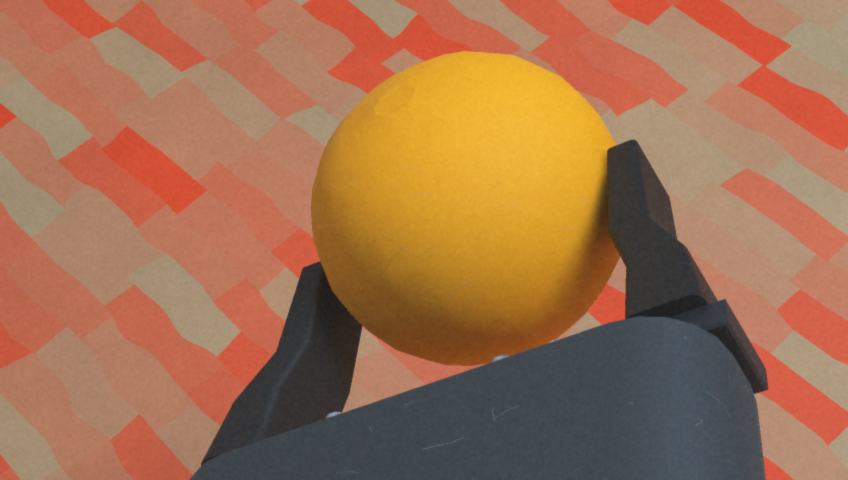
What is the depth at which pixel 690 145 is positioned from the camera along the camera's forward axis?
57.5 centimetres

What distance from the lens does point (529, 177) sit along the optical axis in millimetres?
274

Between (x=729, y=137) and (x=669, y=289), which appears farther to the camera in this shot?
(x=729, y=137)

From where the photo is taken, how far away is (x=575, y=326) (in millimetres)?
526

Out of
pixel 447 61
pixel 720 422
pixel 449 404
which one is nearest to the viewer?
pixel 720 422

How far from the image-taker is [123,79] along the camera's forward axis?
627mm

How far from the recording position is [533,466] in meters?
0.218

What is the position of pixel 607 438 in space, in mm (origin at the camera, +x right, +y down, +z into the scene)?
(27, 30, 214)

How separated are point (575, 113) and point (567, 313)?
0.132ft

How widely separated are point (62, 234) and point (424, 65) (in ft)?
1.034

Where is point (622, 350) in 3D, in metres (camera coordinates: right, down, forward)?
(0.031, 0.017, 0.227)

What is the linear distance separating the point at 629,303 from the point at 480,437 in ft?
0.122

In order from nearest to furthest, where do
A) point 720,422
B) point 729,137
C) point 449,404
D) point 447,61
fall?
1. point 720,422
2. point 449,404
3. point 447,61
4. point 729,137

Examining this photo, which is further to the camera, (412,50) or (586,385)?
(412,50)

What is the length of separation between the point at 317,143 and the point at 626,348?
0.379 m

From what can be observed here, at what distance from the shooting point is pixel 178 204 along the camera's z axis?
57.9 cm

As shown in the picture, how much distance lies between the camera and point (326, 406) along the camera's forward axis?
29.7cm

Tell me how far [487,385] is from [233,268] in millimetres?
331

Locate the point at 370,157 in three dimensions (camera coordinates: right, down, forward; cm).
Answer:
(-1.1, -1.6, 28.2)

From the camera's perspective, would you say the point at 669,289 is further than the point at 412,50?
No

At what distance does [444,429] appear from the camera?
23.5cm

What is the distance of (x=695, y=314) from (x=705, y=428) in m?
0.029

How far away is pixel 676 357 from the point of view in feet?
0.736
